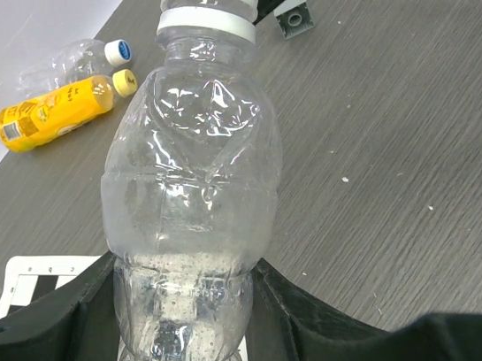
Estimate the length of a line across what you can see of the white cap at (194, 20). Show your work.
Real size ≈ 2.7 cm
Edge pixels: (161, 17), (253, 27)
Size in pixels = √((253 − 161)² + (27 − 17)²) = 93 px
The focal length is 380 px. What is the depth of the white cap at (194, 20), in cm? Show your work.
Depth = focal length × real size / size in pixels = 380 × 2.7 / 93 = 11.0 cm
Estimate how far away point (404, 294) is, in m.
0.242
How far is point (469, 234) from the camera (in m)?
0.237
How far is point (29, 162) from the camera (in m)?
0.572
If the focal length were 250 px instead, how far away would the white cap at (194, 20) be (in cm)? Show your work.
Depth = focal length × real size / size in pixels = 250 × 2.7 / 93 = 7.3 cm
